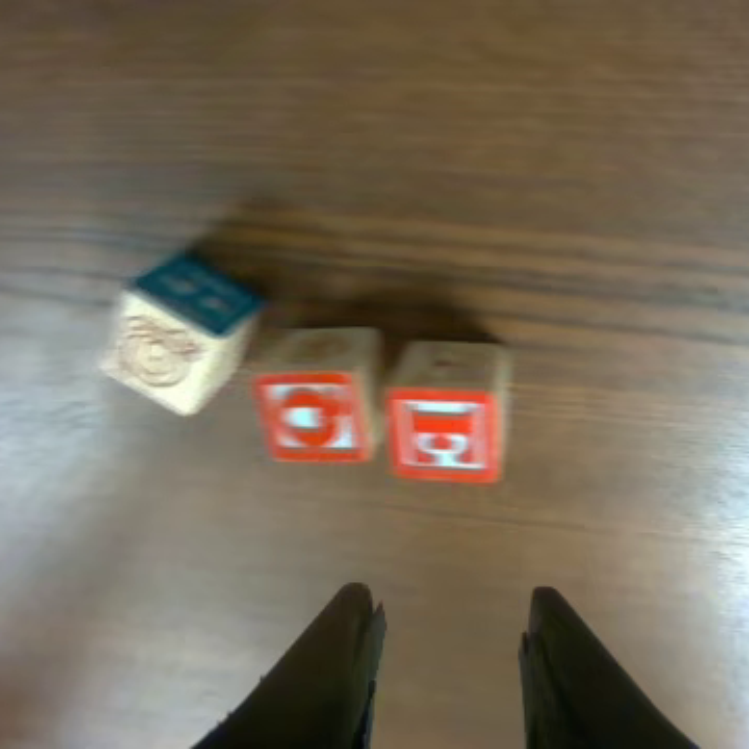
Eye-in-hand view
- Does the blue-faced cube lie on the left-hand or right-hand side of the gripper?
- Left.
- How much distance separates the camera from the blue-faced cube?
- 0.186 m.
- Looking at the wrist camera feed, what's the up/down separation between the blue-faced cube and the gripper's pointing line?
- 0.008 m up.
